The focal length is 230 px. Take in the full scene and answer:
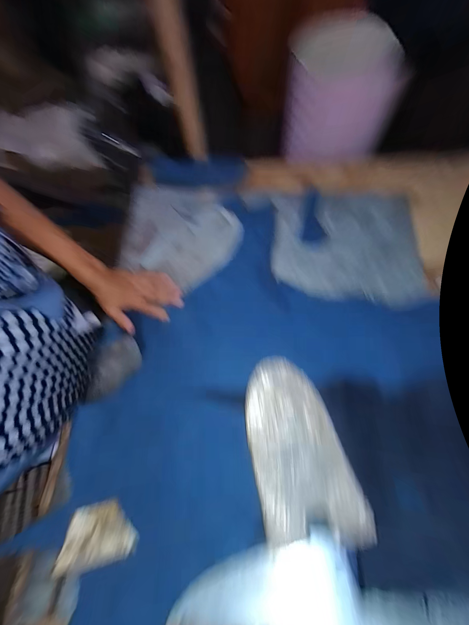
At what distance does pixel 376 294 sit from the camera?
0.450 meters

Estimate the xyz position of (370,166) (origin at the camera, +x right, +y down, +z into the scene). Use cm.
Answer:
(31.1, -33.7, 52.4)

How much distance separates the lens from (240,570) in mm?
323

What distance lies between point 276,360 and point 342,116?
676 mm

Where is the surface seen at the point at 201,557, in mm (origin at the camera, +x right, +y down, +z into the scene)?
(-48, 354, 329)

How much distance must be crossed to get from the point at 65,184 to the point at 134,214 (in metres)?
1.268

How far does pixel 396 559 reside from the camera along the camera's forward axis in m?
0.320

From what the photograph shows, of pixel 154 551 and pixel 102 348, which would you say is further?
pixel 102 348

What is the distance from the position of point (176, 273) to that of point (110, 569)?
0.477 meters

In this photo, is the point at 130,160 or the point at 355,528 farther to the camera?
the point at 130,160

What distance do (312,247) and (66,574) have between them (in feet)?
2.188

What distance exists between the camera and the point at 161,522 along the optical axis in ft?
1.185

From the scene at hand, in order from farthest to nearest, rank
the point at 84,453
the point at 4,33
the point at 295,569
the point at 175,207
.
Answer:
the point at 4,33 → the point at 175,207 → the point at 84,453 → the point at 295,569

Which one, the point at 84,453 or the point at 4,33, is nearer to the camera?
the point at 84,453

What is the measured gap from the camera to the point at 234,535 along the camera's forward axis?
1.133 ft

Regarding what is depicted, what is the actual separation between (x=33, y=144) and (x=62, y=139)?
16.6 cm

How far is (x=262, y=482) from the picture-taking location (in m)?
0.349

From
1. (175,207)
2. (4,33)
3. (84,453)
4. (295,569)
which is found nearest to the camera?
(295,569)

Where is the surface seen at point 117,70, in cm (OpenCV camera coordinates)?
(-55.9, -115.8, 109.2)

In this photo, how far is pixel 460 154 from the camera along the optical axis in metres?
0.623

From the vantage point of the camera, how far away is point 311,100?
625 millimetres

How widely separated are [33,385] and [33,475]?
1372 mm

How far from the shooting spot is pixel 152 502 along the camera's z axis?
38.1 centimetres
